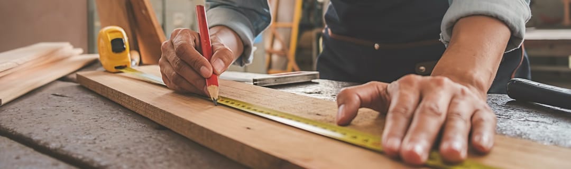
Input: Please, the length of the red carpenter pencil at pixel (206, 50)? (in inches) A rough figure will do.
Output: 6 inches
